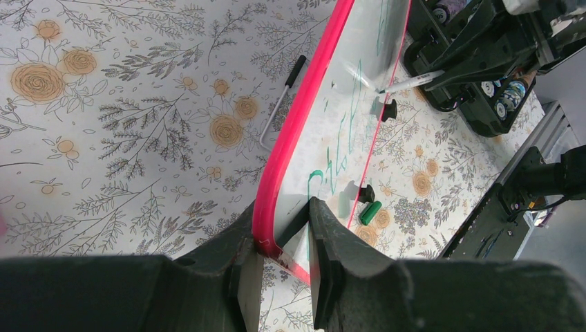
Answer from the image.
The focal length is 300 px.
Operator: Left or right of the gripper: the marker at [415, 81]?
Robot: Looks like right.
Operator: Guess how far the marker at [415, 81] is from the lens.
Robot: Looks like 13.1 in.
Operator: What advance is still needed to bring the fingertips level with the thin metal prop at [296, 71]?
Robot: 10.9 in or so.
